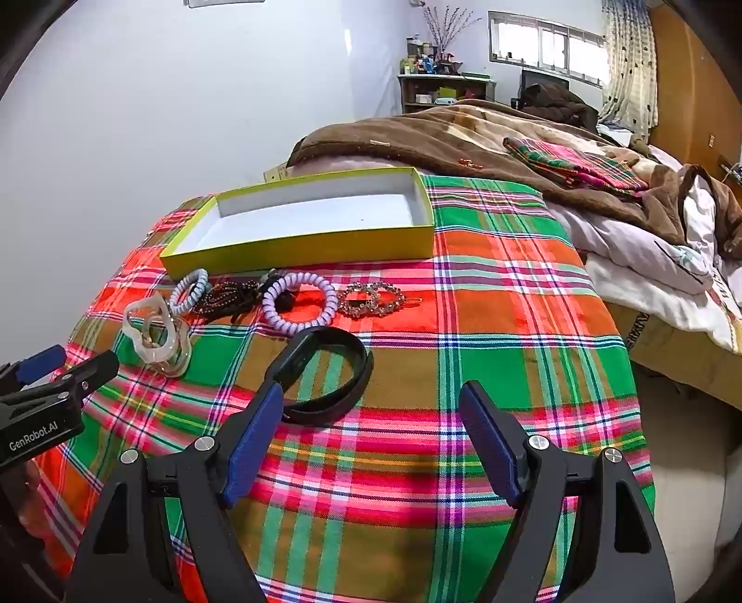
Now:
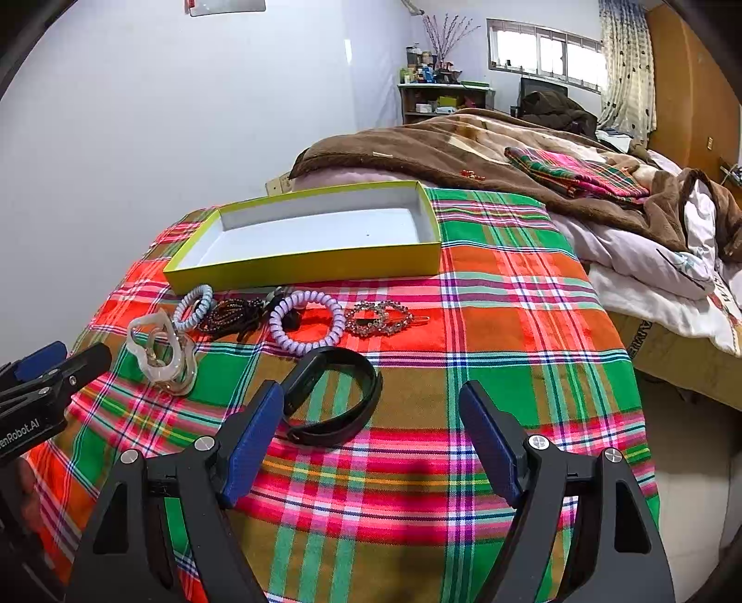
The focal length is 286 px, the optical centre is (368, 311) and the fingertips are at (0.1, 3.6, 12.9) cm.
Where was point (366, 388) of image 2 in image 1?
[356, 367]
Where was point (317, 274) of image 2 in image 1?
[311, 257]
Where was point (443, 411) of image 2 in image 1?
[434, 391]
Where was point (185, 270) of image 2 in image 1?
[181, 255]
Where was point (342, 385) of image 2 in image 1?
[334, 364]
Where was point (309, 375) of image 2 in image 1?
[300, 354]
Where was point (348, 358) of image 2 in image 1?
[340, 338]
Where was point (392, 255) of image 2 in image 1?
[385, 239]
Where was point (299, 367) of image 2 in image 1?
[290, 346]
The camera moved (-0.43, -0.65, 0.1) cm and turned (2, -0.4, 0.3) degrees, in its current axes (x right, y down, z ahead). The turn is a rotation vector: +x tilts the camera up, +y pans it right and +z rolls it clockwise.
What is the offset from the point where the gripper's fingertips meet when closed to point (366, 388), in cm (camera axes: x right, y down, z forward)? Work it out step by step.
Same point in image 1: (356, 367)
Lens distortion: too large to triangulate
Depth by eye ≈ 17.1 cm
Right of the camera = (x − centre x) × depth ÷ focal length = (366 − 368) × 17.1 ÷ 286 = -0.1 cm
Down from the camera = (y − centre y) × depth ÷ focal length = (388 − 311) × 17.1 ÷ 286 = 4.6 cm
Offset = (right, down, depth) − fingertips = (-0.1, 4.6, 17.1) − (0.1, 3.6, 12.9) = (-0.2, 1.0, 4.2) cm
Is that point where the fingertips would close? no
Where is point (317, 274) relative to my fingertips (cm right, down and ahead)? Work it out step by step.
Same point in image 1: (311, 257)
Lens distortion: small
Without the rotation = (311, 257) rotated by (-2, 0.4, -0.3) degrees = (313, 268)
Disparity in y = 268 − 274 = -6 px, too small to triangulate
Depth by eye ≈ 24.1 cm
Right of the camera = (x − centre x) × depth ÷ focal length = (317 − 368) × 24.1 ÷ 286 = -4.3 cm
Down from the camera = (y − centre y) × depth ÷ focal length = (274 − 311) × 24.1 ÷ 286 = -3.1 cm
Offset = (right, down, depth) − fingertips = (-4.3, -3.1, 24.1) − (0.1, 3.6, 12.9) = (-4.4, -6.7, 11.2) cm
Is that point where the fingertips would close? no
